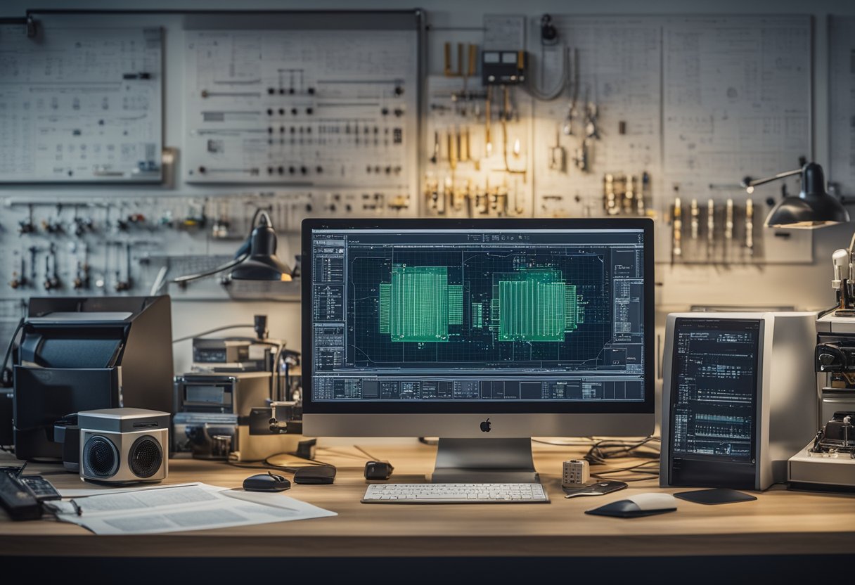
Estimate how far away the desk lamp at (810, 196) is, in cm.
205.7
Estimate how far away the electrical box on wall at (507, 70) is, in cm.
238.3
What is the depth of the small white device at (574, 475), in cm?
162.3
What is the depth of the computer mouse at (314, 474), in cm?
164.1
